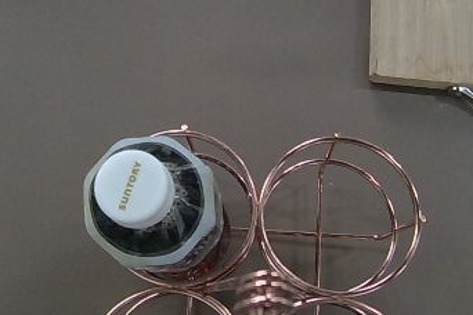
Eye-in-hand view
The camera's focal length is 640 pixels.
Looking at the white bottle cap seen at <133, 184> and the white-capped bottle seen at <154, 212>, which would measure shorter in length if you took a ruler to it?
The white bottle cap
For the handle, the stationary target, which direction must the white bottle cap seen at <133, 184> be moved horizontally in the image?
Right
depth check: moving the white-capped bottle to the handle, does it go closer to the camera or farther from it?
Farther
